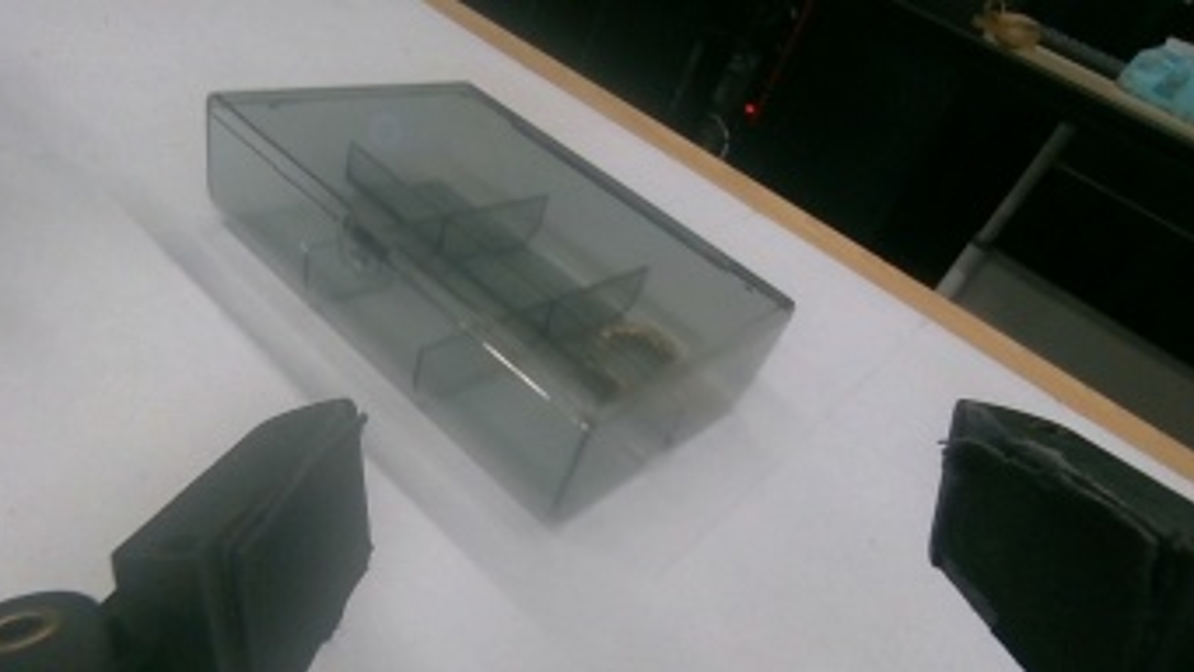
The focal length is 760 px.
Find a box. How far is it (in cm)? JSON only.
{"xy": [561, 323], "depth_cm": 28.4}
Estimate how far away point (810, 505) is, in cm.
27.2
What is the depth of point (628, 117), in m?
0.582
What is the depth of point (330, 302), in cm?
25.8
